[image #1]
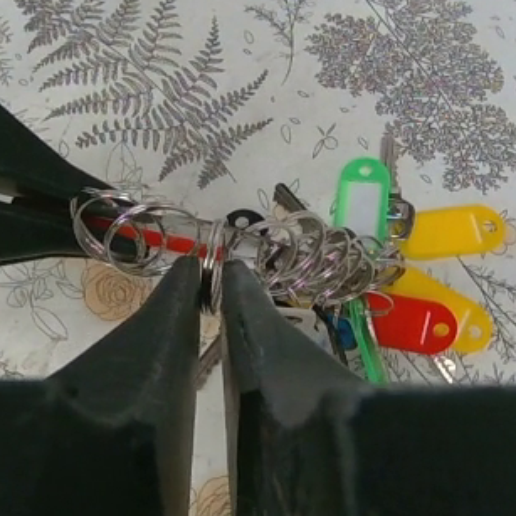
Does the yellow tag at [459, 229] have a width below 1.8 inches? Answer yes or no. Yes
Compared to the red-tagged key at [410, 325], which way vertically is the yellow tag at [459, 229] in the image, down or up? up
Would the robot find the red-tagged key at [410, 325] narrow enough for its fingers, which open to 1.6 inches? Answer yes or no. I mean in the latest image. Yes
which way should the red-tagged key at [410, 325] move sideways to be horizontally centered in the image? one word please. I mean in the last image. left
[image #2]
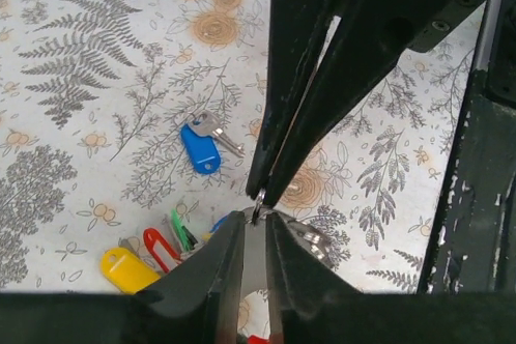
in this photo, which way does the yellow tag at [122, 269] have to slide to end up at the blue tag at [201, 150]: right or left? right
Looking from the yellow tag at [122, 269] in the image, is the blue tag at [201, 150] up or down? up
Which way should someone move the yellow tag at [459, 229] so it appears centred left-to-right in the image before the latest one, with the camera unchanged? left
